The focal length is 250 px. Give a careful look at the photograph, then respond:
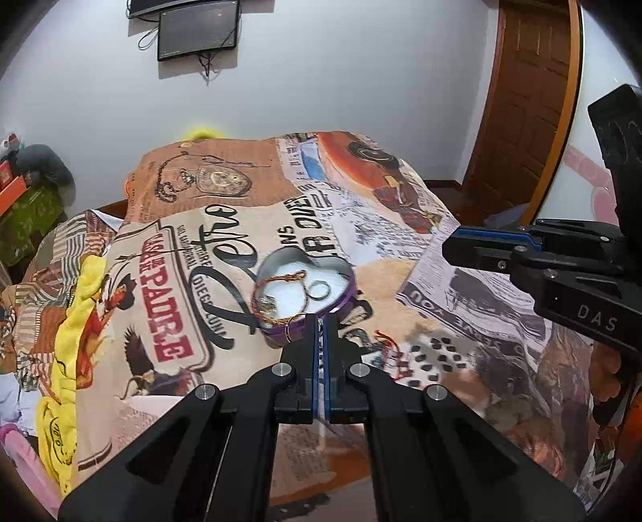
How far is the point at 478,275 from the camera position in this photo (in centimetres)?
31.6

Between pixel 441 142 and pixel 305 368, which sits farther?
pixel 441 142

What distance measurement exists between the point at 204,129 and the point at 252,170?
2.691 ft

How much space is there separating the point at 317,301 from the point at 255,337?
0.238ft

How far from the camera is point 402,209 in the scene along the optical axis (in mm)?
505

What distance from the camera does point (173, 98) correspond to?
890 mm

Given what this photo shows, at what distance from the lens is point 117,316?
0.673 feet

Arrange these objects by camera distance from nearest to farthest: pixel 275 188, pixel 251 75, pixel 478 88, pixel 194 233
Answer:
pixel 194 233, pixel 275 188, pixel 251 75, pixel 478 88

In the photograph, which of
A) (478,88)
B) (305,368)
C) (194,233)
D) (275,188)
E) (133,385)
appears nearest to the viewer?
(305,368)

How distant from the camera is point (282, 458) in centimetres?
13.0

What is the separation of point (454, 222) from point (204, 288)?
44.4 centimetres

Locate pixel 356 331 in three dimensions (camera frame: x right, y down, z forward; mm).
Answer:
(31, 64, 210)

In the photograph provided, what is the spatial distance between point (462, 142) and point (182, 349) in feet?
7.698

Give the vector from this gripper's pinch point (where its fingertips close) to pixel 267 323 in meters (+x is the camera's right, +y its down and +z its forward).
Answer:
(-0.047, 0.021, 0.076)

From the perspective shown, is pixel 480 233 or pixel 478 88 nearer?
pixel 480 233

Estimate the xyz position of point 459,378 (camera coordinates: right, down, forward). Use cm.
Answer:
(12.0, 10.3, 17.2)

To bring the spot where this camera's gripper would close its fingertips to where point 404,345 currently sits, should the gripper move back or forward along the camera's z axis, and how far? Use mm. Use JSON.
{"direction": "forward", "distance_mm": 70}

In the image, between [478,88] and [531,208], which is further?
[478,88]

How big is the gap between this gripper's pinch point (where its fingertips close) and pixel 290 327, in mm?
81

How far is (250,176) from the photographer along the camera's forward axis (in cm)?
55.8

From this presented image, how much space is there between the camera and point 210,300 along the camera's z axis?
24.9cm

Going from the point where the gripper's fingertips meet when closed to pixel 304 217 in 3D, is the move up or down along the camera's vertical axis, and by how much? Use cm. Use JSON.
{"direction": "up", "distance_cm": 9.7}

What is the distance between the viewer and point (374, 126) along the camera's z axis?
1.428 meters

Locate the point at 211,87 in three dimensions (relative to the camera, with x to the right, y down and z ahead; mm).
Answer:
(-563, -872, 940)

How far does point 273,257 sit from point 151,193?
35.5 cm

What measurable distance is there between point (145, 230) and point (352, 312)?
382 millimetres

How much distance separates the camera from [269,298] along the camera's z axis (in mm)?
234
